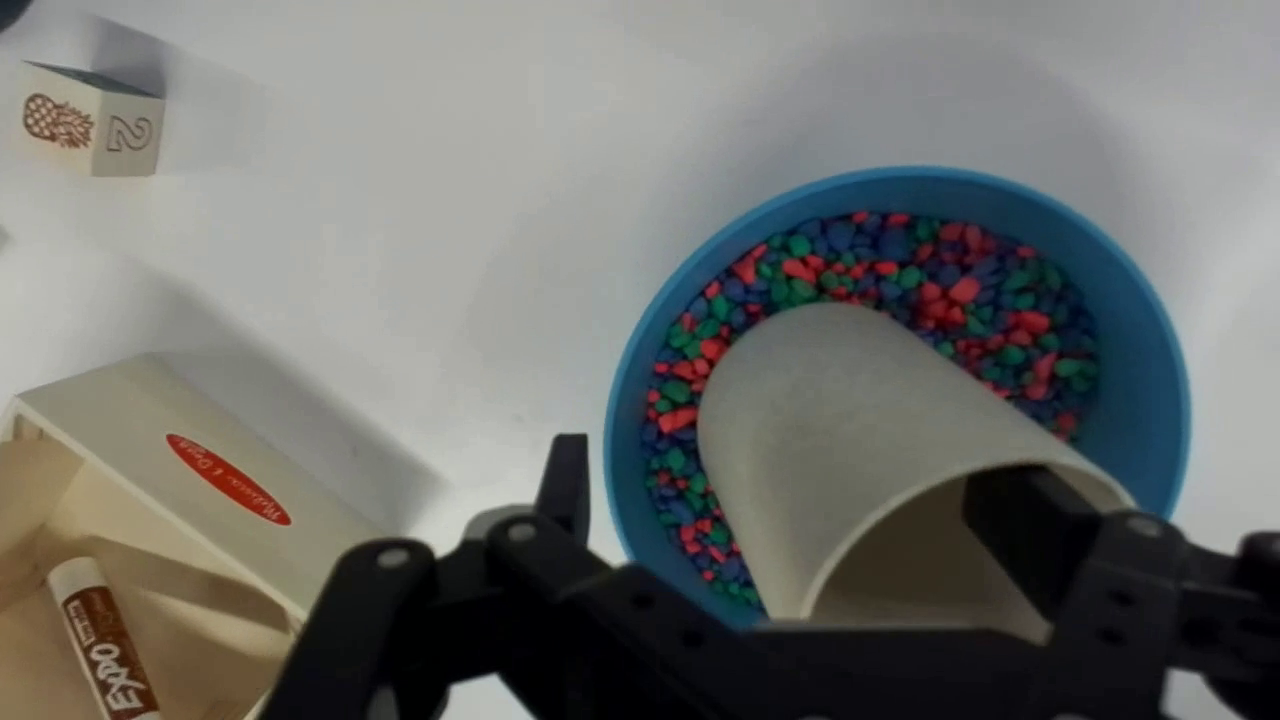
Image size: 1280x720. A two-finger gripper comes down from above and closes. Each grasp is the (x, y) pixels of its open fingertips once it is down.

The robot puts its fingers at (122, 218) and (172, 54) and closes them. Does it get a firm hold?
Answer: Yes

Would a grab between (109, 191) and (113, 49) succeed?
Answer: Yes

